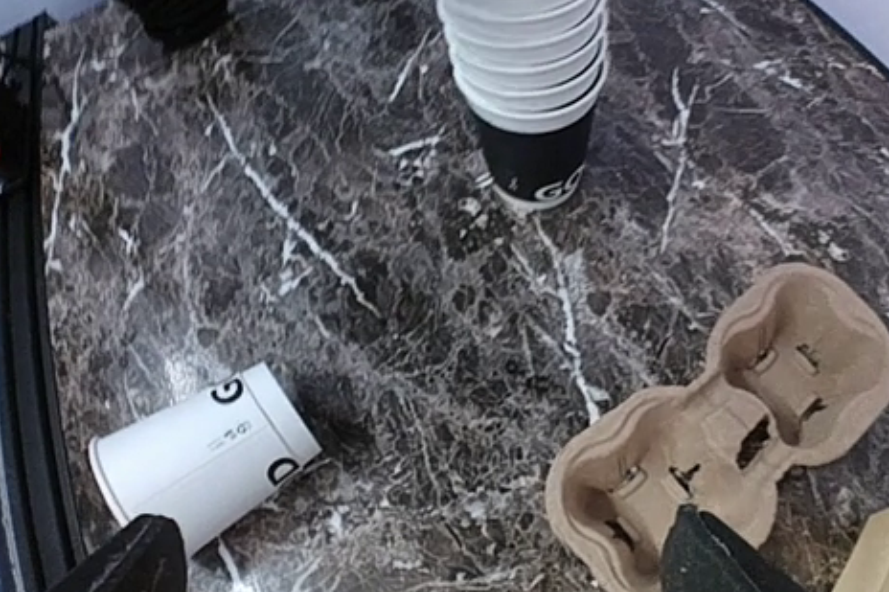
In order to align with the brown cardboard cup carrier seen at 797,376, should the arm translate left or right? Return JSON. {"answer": "right"}
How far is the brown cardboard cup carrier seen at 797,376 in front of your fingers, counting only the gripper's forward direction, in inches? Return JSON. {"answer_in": 8.2}
